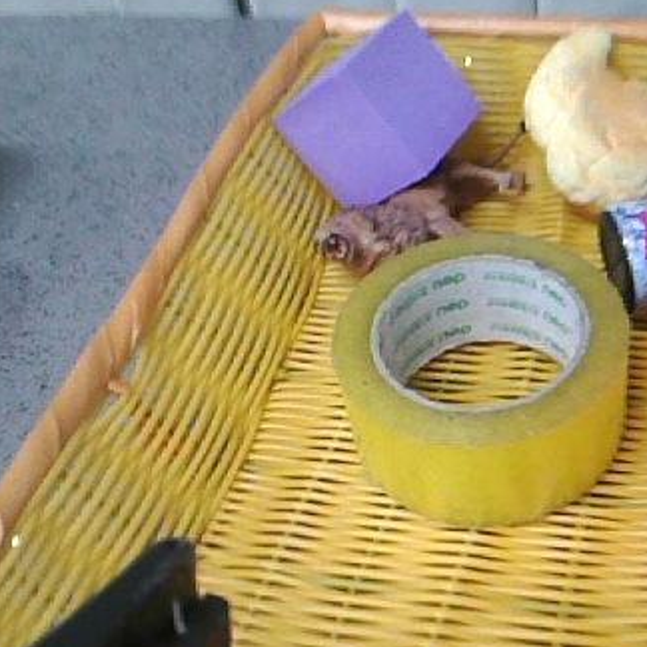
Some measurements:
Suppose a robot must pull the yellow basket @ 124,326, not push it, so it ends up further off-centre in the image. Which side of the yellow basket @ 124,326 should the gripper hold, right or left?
left
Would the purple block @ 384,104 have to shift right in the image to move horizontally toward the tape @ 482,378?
yes
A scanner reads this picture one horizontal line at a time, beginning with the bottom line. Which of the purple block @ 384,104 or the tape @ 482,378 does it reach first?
the tape
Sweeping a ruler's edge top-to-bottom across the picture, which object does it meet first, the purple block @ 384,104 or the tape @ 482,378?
the purple block
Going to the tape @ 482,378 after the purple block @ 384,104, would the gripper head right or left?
right
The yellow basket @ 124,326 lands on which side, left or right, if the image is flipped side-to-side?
right
